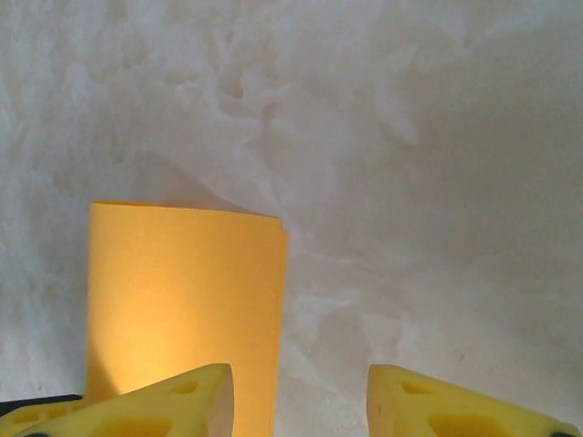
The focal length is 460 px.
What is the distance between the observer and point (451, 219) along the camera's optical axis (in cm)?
11.1

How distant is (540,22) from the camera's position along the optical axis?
0.315 feet

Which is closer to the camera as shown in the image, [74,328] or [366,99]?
[366,99]

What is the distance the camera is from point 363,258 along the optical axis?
12.9cm

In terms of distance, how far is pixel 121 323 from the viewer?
17.4 cm

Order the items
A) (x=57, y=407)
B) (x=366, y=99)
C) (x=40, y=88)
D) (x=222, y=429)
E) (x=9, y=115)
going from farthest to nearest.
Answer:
(x=9, y=115) > (x=40, y=88) > (x=57, y=407) > (x=366, y=99) > (x=222, y=429)

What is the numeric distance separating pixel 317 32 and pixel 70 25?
0.180 meters

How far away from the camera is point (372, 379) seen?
0.289ft

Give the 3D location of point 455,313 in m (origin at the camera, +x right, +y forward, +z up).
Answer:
(0.041, 0.111, -0.023)

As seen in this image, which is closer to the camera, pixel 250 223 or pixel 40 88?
pixel 250 223

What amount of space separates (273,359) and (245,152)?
7.2 cm

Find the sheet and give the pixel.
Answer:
(184,293)

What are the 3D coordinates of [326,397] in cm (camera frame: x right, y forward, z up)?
(1.1, 14.0, -5.5)

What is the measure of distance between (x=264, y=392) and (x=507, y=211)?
0.101 metres

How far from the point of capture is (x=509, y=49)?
0.329 ft

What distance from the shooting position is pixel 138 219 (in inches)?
6.73

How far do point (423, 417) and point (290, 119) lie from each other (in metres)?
0.101

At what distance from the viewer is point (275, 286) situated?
152 millimetres
